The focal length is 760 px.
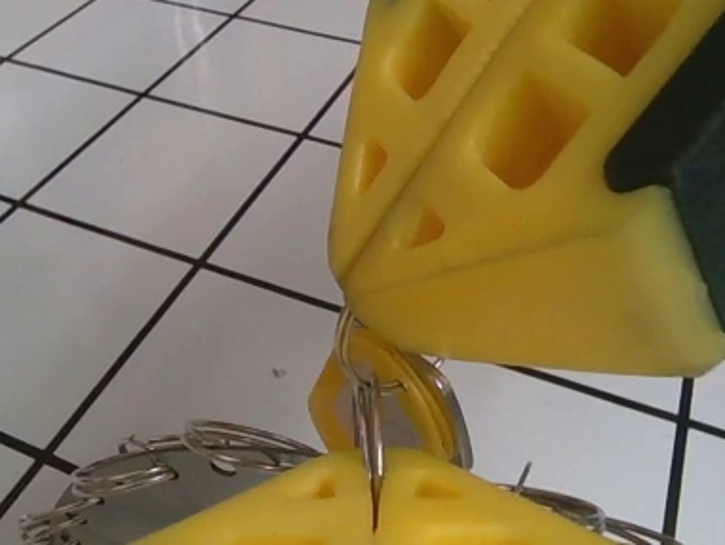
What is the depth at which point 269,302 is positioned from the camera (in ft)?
1.019

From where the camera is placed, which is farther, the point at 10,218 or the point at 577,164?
the point at 10,218

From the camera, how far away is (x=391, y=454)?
0.091m

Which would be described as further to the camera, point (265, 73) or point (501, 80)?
point (265, 73)

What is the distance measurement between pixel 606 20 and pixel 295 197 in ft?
0.953

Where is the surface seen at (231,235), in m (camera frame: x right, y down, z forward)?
(-0.059, -0.017, 0.338)

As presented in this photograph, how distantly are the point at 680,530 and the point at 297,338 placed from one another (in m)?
0.148

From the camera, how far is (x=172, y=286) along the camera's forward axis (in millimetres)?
317

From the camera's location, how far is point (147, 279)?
31.9cm

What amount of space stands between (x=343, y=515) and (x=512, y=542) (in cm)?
1.7

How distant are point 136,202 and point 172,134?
55 millimetres

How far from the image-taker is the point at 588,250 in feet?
0.210

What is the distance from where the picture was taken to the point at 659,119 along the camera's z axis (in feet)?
0.195

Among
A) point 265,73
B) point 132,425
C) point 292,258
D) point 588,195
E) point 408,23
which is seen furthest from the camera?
point 265,73

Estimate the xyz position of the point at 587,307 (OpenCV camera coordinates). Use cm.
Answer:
(2.2, 0.3, 7.2)

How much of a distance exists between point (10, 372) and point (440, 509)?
252 mm

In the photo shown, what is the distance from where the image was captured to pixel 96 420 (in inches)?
10.72

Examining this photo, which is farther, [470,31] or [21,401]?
[21,401]

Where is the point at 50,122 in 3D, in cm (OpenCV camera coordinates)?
(-16.7, -8.0, 39.7)

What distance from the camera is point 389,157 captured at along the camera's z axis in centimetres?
8.4

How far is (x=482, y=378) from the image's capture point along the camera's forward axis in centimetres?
28.4

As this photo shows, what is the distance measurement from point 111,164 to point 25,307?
0.309 feet

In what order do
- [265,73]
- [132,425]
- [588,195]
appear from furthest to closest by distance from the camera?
[265,73] → [132,425] → [588,195]
